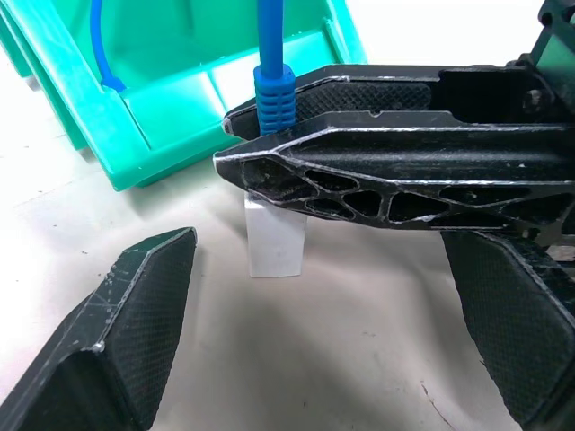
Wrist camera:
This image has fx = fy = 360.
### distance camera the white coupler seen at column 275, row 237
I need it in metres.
0.101 m, roughly.

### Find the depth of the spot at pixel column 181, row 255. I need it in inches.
The depth is 3.5 in.

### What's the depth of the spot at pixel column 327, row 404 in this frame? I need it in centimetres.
I'd estimate 9.0 cm.

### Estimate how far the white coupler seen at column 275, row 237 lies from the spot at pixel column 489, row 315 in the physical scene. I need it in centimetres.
5.5 cm

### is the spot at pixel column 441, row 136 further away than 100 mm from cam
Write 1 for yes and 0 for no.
0

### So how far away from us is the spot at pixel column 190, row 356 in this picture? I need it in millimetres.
I'd say 96 mm.

